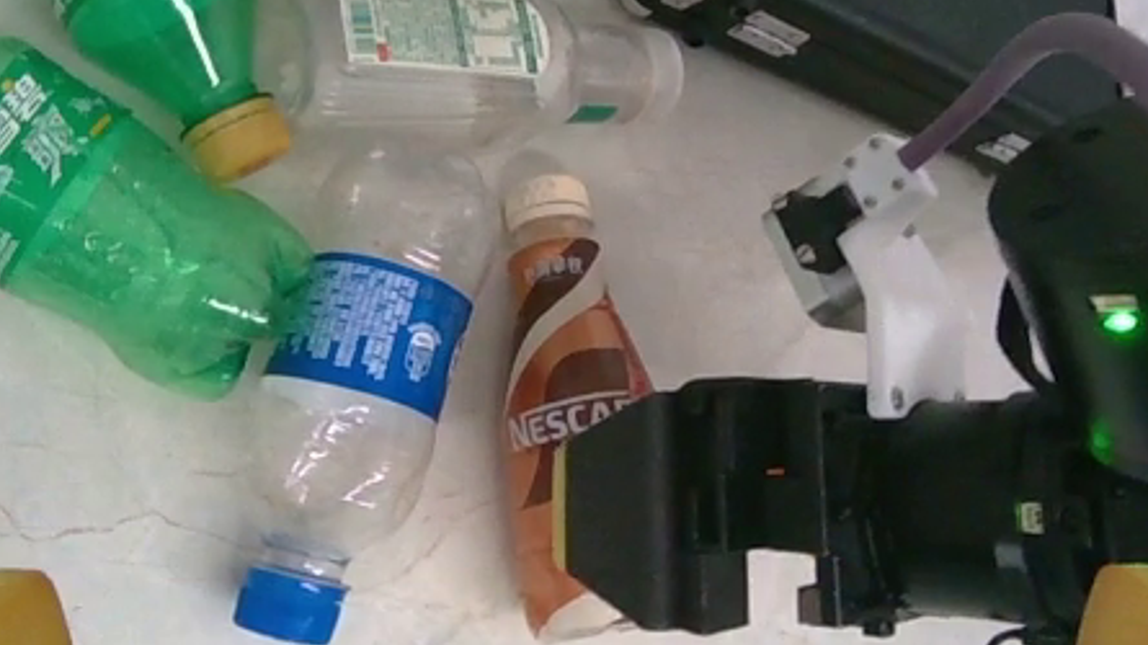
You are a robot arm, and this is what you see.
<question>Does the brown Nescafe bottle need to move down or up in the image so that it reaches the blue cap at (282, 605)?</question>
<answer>down</answer>
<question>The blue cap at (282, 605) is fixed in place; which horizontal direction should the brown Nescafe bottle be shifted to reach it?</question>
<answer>left</answer>
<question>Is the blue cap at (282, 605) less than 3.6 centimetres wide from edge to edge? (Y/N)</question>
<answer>Y</answer>
